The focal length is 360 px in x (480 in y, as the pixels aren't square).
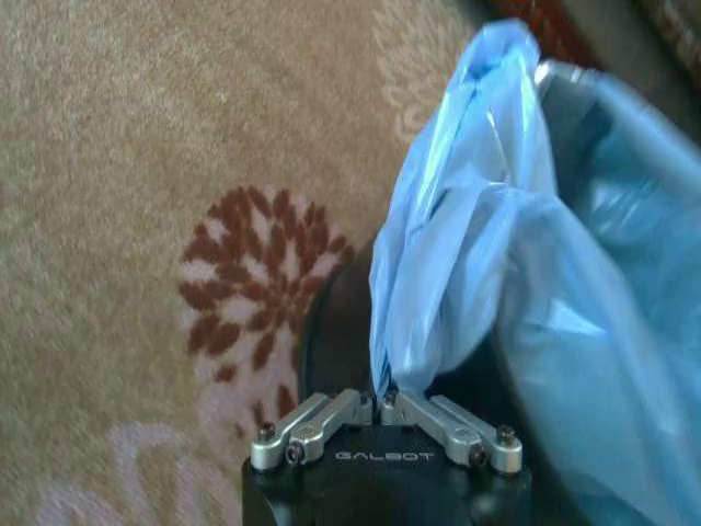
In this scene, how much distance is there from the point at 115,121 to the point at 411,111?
433 mm

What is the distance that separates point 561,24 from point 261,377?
768mm

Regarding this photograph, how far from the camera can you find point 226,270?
358mm

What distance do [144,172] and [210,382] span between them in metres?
0.167

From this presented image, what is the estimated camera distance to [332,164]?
0.479m

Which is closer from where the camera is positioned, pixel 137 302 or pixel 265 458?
pixel 265 458

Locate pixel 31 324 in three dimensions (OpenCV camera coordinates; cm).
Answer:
(-24.3, 3.2, 26.5)

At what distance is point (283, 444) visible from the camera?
5.09 inches

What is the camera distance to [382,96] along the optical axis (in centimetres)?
58.0

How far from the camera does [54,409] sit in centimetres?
25.8

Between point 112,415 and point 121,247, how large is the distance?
4.28 inches

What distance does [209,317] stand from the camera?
33.5cm

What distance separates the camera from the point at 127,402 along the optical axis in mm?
282

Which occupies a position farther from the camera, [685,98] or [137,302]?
[685,98]

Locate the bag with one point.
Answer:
[460,274]

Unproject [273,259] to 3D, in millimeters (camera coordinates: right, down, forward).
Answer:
(-90, -7, 391)

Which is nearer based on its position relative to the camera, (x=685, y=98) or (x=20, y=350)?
(x=20, y=350)

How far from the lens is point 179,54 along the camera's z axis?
1.322ft
